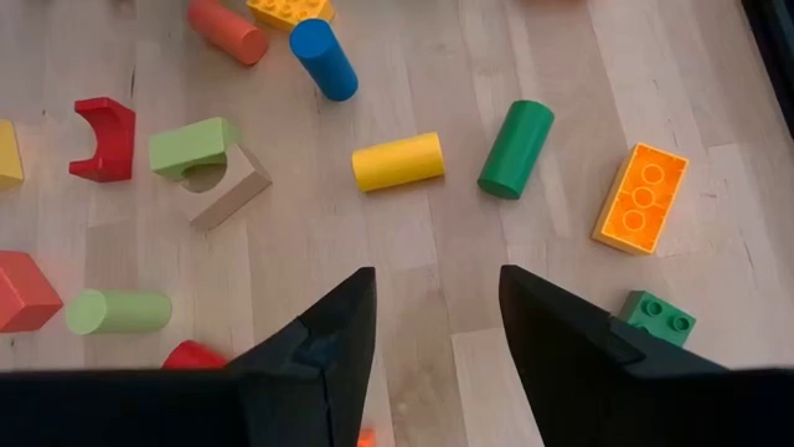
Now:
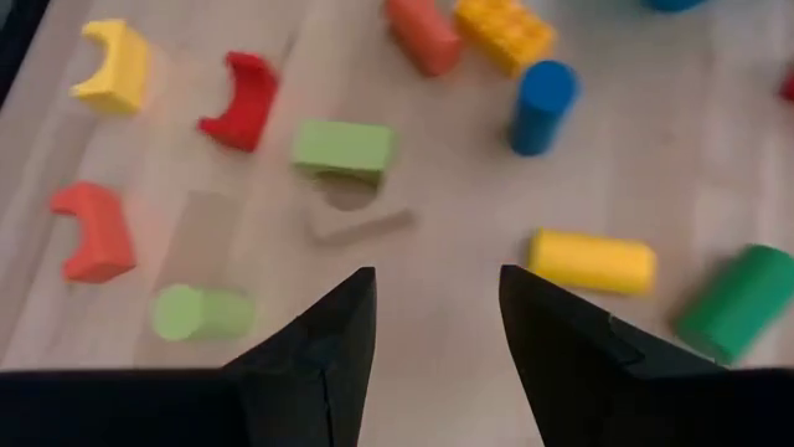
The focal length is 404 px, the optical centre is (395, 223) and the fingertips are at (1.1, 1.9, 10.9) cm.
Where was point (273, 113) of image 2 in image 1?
[136, 141]
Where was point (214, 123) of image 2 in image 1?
[83, 165]
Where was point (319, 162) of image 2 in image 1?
[173, 162]
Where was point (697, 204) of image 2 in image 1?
[476, 89]
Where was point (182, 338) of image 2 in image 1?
[92, 330]
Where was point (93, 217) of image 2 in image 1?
[6, 277]
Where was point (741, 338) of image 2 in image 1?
[516, 173]
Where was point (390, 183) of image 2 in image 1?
[231, 157]
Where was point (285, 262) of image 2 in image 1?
[181, 253]
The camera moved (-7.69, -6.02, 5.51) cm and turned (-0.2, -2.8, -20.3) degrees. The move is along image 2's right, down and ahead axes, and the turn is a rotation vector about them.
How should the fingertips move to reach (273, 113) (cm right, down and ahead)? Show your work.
Same point in image 1: (136, 141)
Lens distortion: small
Corrected for the turn = (136, 141) rotated by (0.2, 2.8, 20.3) degrees = (205, 63)
Shift in x = 205 − 273 = -68 px
Pixels from centre = 205 − 395 = -190 px
Depth = (focal length × move right − pixels from centre × move ahead) ÷ shift = (404 × (-7.69) − (-190) × 5.51) ÷ (-68) = (-3106.76 − (-1046.9)) ÷ (-68) = -2059.86 ÷ (-68) = 30.3 cm
Right of the camera = (x − centre x) × depth ÷ focal length = (273 − 395) × 30.3 ÷ 404 = -9.2 cm
Down from the camera = (y − centre y) × depth ÷ focal length = (113 − 223) × 30.3 ÷ 404 = -8.2 cm
Offset = (right, down, depth) − fingertips = (-9.2, -8.2, 30.3) − (1.1, 1.9, 10.9) = (-10.3, -10.1, 19.4) cm
Between the fingers? no
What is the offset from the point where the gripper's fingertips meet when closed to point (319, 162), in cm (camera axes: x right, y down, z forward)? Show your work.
Same point in image 1: (173, 162)
Lens distortion: small
Corrected for the turn = (173, 162) rotated by (0.2, 2.8, 20.3) degrees = (232, 94)
Shift in x = 232 − 319 = -87 px
Pixels from centre = 232 − 395 = -163 px
Depth = (focal length × move right − pixels from centre × move ahead) ÷ shift = (404 × (-7.69) − (-163) × 5.51) ÷ (-87) = (-3106.76 − (-898.13)) ÷ (-87) = -2208.63 ÷ (-87) = 25.4 cm
Right of the camera = (x − centre x) × depth ÷ focal length = (319 − 395) × 25.4 ÷ 404 = -4.8 cm
Down from the camera = (y − centre y) × depth ÷ focal length = (162 − 223) × 25.4 ÷ 404 = -3.8 cm
Offset = (right, down, depth) − fingertips = (-4.8, -3.8, 25.4) − (1.1, 1.9, 10.9) = (-5.9, -5.7, 14.5) cm
Between the fingers? no
